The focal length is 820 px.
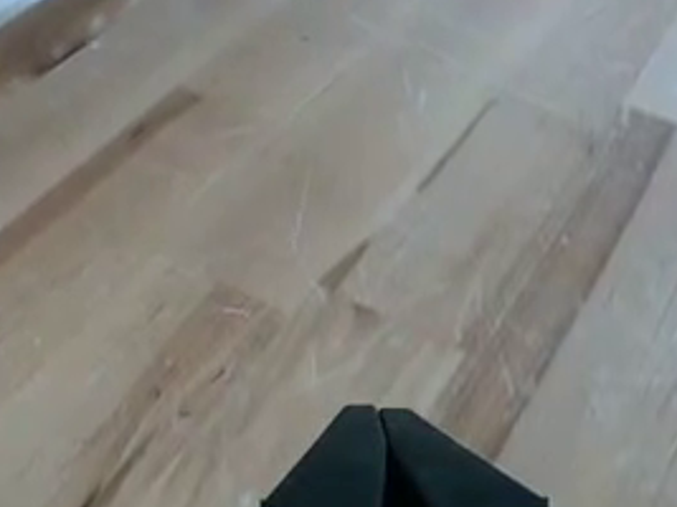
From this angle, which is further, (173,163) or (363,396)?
(173,163)

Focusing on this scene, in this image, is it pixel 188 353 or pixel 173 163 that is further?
pixel 173 163

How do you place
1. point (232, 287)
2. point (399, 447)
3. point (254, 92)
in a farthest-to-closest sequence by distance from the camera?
point (254, 92), point (232, 287), point (399, 447)

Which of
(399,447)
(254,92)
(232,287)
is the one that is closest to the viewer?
(399,447)

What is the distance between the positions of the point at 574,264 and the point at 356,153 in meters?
0.076

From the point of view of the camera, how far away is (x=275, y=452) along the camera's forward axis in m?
0.187

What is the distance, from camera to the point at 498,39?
308mm

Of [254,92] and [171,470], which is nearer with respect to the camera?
[171,470]

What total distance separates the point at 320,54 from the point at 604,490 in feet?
0.599

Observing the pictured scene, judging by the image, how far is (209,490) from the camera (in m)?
0.180

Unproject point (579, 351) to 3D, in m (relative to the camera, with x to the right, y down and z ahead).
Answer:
(0.061, 0.025, 0.210)

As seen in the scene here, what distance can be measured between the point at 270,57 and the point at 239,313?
0.390ft

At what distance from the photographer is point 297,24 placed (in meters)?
0.313

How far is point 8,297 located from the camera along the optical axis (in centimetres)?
21.7

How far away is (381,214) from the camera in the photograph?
0.796 ft

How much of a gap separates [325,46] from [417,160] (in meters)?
0.069

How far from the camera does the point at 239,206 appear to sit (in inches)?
9.60

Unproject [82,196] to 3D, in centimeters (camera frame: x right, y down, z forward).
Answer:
(-7.7, -1.7, 24.5)

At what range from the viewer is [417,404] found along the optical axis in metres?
0.198

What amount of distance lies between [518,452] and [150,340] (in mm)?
95

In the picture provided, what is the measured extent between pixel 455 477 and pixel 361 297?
0.140 m

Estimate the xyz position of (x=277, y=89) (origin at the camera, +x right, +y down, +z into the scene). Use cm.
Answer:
(-2.1, -5.6, 28.5)

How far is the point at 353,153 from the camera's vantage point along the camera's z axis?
0.859ft
